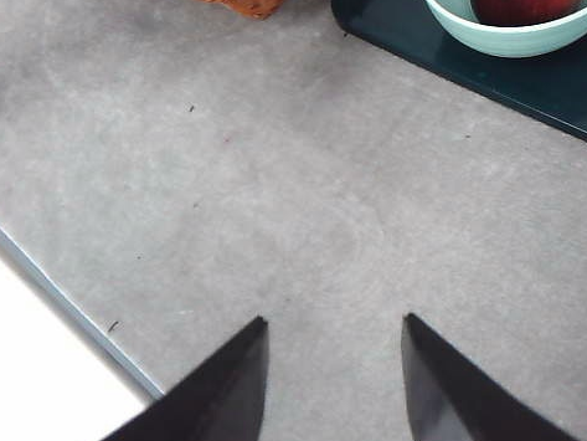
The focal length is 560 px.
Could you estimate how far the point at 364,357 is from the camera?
0.301 m

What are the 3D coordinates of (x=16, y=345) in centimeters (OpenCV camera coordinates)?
(-18.0, 8.2, 38.4)

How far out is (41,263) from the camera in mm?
402

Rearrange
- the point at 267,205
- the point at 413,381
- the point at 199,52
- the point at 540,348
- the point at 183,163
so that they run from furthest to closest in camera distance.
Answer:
the point at 199,52
the point at 183,163
the point at 267,205
the point at 540,348
the point at 413,381

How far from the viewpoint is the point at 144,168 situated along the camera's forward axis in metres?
0.401

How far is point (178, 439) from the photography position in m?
0.078

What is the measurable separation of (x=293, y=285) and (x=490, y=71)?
175mm

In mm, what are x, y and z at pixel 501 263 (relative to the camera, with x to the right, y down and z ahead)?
(111, 23, 292)

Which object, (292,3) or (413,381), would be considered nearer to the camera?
(413,381)

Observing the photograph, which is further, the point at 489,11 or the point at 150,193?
the point at 150,193

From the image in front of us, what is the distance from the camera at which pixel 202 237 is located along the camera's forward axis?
1.191 feet

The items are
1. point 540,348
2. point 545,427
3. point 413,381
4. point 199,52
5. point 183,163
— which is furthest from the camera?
point 199,52

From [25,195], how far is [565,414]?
1.259 ft

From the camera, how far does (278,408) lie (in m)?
0.309

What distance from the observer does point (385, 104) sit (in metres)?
0.350

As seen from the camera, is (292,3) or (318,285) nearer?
(318,285)

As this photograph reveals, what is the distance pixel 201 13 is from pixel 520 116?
255 millimetres

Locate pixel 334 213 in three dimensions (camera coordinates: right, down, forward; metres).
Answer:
(0.025, -0.004, 0.336)

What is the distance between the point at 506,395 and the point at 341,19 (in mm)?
337

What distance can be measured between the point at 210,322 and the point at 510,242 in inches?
7.04

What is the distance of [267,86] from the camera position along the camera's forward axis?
388 mm

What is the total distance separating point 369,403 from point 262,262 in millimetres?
103

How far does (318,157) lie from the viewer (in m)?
0.353
